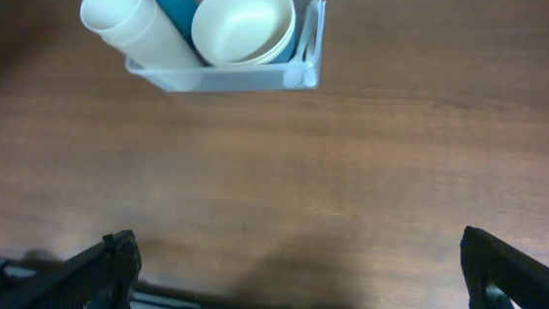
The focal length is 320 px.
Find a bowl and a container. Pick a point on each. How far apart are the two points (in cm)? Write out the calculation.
Bowl: pixel (242, 20), depth ≈ 56.9 cm
Container: pixel (226, 79), depth ≈ 51.5 cm
Offset in the image plane ≈ 11.7 cm
Depth offset = 56.9 − 51.5 = 5.4 cm
Distance = √(offset in the image plane² + depth offset²) = √(11.7² + 5.4²) = 12.9 cm
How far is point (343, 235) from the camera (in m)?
0.45
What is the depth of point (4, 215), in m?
0.57
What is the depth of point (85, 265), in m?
0.07
